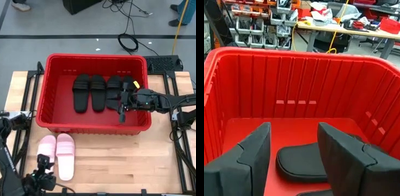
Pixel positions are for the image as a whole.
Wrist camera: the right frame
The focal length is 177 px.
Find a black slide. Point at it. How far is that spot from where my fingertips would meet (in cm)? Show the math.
Where the fingertips would meet: at (293, 128), depth ≈ 10.9 cm
Black slide: at (300, 164), depth ≈ 36.0 cm
Ahead = object depth - fingertip depth = 36.0 - 10.9 = 25.1 cm
Right of the fingertips ≈ 3.8 cm
Down from the fingertips ≈ 11.5 cm
Total distance = √(ahead² + right² + down²) = √(25.1² + 3.8² + 11.5²) = 27.9 cm
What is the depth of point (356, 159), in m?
0.063
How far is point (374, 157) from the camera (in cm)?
6.2
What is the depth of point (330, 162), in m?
0.085
